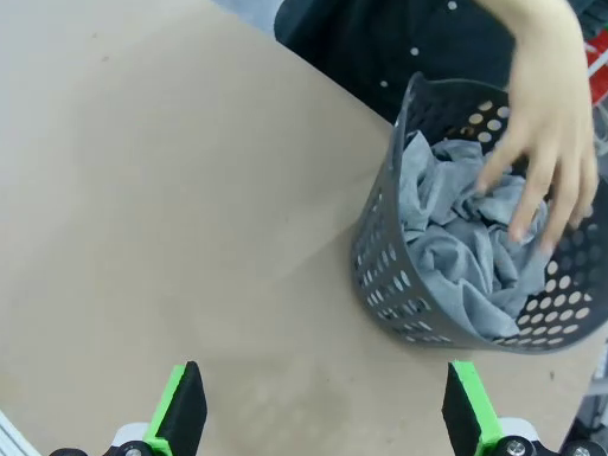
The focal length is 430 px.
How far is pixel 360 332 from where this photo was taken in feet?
1.54

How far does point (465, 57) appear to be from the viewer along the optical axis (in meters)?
0.48

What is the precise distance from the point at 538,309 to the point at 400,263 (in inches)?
8.42

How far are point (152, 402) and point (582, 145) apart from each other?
47.4 cm

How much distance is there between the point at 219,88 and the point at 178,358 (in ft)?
1.13

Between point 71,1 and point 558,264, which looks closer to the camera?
point 558,264

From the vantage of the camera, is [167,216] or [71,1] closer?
[167,216]

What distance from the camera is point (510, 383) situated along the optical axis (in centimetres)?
47.8

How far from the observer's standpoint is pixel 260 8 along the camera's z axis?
1.76 m

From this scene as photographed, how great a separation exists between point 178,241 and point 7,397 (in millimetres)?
273

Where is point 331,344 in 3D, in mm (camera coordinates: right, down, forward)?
(29, 127, 461)

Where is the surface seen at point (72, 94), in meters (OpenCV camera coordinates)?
(-0.316, -0.185, 0.512)

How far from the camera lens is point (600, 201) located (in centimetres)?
34.7

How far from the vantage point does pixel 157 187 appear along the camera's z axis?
0.49 meters

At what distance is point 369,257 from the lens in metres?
0.39

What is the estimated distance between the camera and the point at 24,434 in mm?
363

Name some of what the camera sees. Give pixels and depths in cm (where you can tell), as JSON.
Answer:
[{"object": "training pants", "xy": [458, 254], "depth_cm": 39.0}, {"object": "black basket", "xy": [392, 301]}]

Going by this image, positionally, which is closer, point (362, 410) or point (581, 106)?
point (581, 106)
